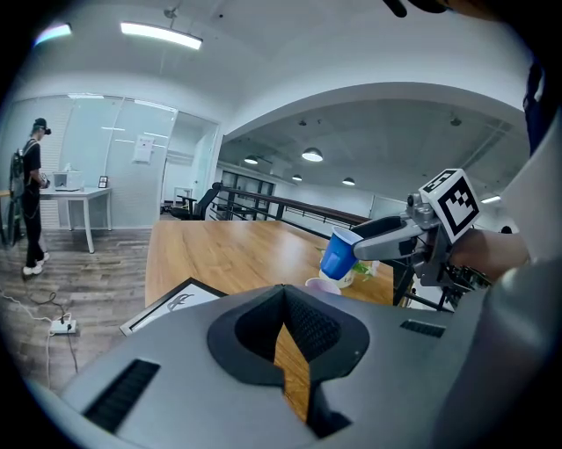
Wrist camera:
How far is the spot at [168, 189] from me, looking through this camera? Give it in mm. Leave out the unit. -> 4070
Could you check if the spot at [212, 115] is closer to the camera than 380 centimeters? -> Yep.
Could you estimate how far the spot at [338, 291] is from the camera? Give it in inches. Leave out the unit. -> 10.3
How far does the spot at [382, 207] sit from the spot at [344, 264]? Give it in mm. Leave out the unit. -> 7186
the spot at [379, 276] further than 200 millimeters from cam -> Yep.
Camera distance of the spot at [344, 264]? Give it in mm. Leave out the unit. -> 191
